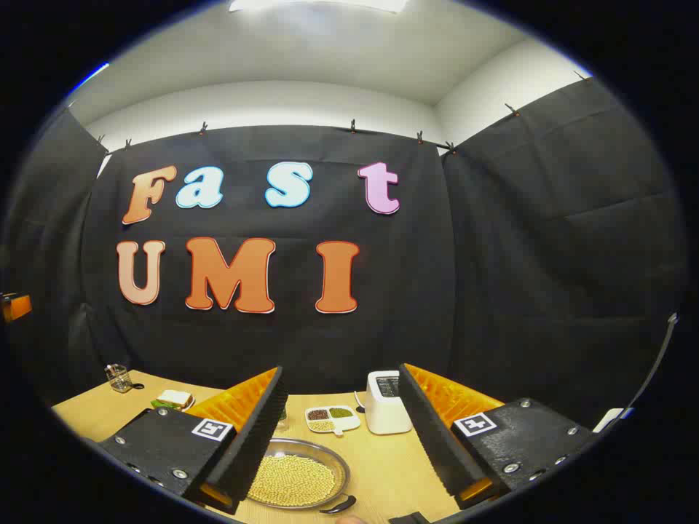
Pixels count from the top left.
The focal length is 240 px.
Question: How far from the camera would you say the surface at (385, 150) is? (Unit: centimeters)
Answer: 106.7 centimeters.

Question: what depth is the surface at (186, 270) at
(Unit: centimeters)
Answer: Around 77.1 centimeters.

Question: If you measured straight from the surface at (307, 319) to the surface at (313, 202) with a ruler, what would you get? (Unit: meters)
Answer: Around 0.538 meters.

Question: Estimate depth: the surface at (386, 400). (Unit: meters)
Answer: Roughly 0.467 meters from the viewpoint.

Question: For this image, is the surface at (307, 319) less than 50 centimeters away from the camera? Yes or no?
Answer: No

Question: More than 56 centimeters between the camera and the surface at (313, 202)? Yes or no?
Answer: Yes

